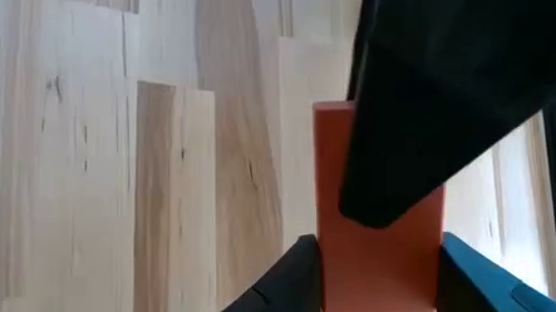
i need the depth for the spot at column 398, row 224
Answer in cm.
9.0 cm

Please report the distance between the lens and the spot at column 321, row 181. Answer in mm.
87 mm

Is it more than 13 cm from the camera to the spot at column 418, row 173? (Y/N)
N

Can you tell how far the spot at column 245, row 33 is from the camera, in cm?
28.3 cm

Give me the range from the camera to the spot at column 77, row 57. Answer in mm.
237 mm

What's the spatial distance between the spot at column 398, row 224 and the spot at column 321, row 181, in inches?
0.8 in

